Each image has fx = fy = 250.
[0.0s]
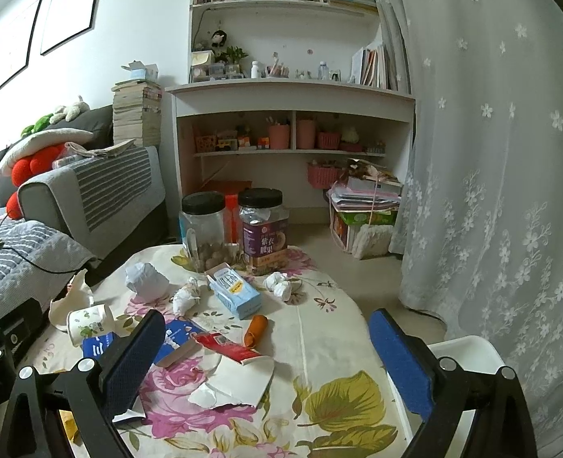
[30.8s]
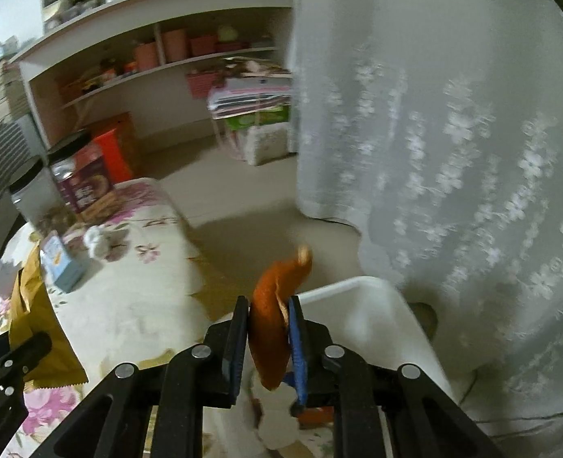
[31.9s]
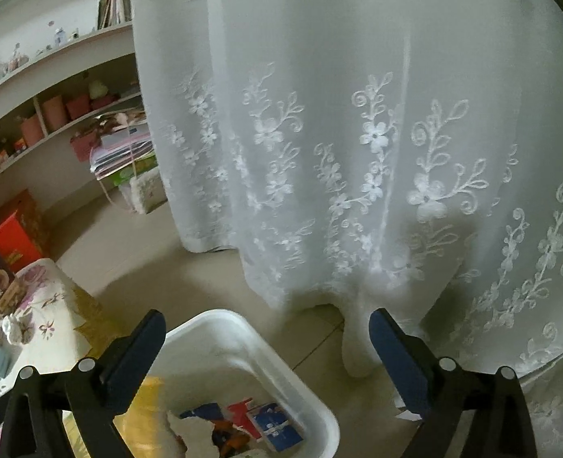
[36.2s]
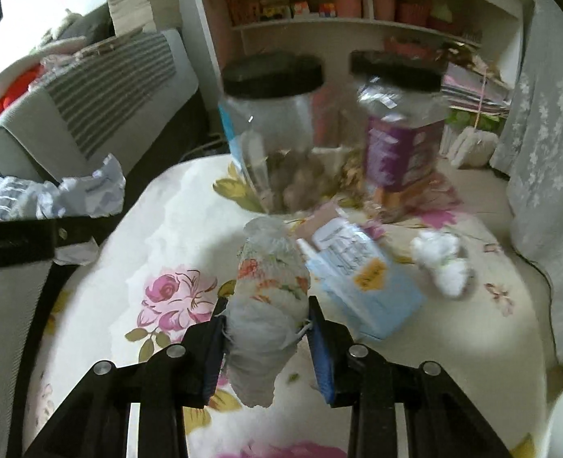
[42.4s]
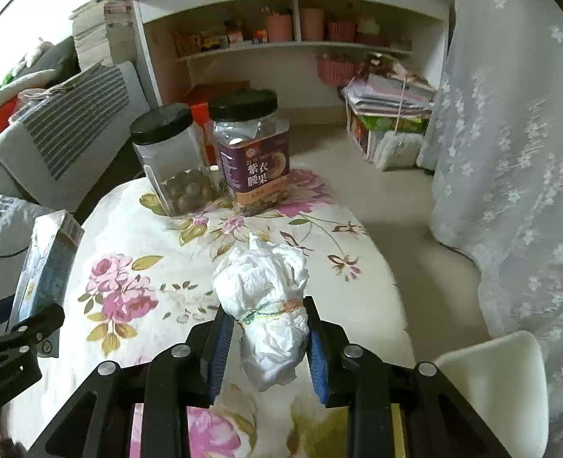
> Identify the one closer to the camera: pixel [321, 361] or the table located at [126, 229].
Pixel [321, 361]
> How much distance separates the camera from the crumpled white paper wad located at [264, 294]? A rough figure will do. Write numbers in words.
Ten centimetres
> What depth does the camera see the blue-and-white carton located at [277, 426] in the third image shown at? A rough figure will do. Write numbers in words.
Thirty-four centimetres
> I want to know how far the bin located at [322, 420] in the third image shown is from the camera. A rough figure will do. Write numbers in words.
Nineteen centimetres
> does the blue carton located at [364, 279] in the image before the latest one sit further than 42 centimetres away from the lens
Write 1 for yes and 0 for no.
0
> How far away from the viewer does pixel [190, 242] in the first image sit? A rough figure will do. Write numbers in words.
Fifty-one centimetres
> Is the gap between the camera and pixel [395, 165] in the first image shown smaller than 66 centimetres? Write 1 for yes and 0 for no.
0
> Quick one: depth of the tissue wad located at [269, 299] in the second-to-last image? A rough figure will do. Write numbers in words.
Ten centimetres
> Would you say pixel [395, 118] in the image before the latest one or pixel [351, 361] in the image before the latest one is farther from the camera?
Pixel [395, 118] in the image before the latest one
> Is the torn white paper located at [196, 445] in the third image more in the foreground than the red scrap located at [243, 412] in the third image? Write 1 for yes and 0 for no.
1
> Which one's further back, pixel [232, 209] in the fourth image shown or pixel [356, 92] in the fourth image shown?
Pixel [232, 209] in the fourth image shown
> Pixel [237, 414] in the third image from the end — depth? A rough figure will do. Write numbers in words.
Thirty-six centimetres
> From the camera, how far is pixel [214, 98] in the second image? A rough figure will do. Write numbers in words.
Eighty-four centimetres
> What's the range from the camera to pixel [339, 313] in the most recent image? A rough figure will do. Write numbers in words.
Twenty-seven centimetres
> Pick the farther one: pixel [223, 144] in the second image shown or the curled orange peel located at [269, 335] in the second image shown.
Pixel [223, 144] in the second image shown
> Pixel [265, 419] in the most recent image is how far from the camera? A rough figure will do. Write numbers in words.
Nineteen centimetres
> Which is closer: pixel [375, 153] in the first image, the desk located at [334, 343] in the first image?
The desk located at [334, 343] in the first image
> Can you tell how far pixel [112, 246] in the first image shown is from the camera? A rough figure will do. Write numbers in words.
Seventy-four centimetres
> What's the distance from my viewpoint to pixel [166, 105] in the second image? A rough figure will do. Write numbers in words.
One hundred six centimetres
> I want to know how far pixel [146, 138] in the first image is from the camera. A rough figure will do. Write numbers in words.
One hundred three centimetres
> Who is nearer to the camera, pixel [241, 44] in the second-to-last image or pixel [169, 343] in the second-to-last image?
Pixel [169, 343] in the second-to-last image
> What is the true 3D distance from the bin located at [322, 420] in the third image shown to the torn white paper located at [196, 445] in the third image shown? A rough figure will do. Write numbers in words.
Twenty-six centimetres
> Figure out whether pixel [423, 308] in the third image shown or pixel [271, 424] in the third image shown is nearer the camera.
Pixel [423, 308] in the third image shown
